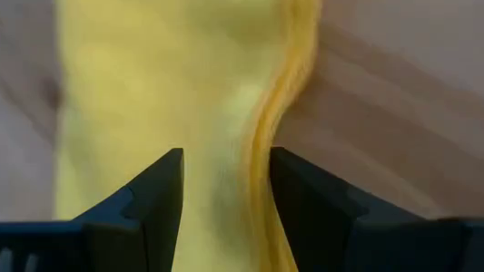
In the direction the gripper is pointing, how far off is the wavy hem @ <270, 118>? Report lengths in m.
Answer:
0.015 metres
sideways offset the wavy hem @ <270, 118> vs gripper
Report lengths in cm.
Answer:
1.7 centimetres to the right
